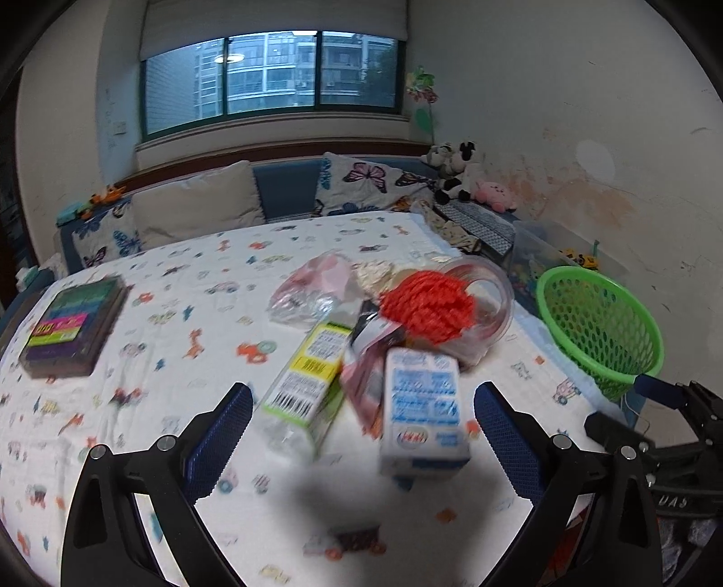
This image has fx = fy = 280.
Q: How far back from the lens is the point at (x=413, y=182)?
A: Its depth is about 50.1 inches.
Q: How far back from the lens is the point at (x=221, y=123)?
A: Its depth is about 55.7 inches.
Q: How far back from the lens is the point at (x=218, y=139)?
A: Its depth is about 57.2 inches.
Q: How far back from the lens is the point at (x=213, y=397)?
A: Its depth is about 9.4 inches.
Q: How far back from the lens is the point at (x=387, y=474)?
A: Its depth is about 7.3 inches.
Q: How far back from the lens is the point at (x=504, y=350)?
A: Its depth is about 11.9 inches.
